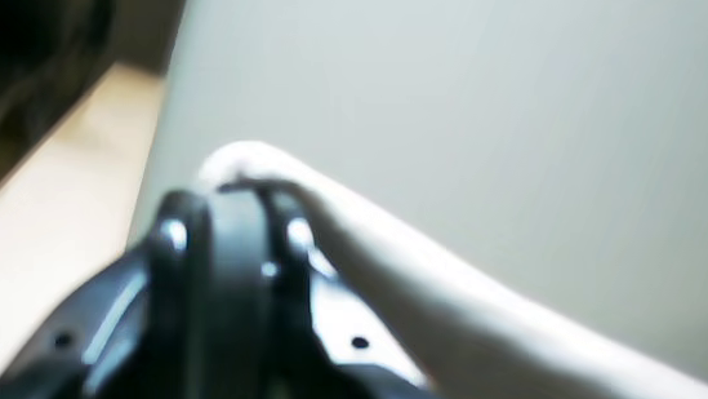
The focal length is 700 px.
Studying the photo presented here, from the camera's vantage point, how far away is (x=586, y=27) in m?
0.539

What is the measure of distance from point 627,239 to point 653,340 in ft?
0.334

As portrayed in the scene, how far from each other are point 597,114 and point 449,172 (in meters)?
0.109

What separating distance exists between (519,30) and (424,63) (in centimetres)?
6.6

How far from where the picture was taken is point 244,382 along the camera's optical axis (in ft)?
0.314

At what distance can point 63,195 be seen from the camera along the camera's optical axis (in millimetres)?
939

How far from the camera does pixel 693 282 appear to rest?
2.040 ft

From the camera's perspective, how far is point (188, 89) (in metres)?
0.521

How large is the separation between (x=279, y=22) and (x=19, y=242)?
49.5cm

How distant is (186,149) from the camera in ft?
1.754

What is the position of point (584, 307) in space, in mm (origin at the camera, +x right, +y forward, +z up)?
(186, 623, -92)

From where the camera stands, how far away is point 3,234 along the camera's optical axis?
0.808 metres

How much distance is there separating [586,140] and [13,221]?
2.191 ft

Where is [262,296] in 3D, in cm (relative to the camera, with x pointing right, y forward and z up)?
(-1.3, 9.8, -1.4)

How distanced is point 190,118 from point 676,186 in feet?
1.214

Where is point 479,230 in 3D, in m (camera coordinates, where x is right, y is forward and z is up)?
(0.095, 0.589, -0.026)

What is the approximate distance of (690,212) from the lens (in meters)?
0.597

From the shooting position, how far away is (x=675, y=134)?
22.58 inches
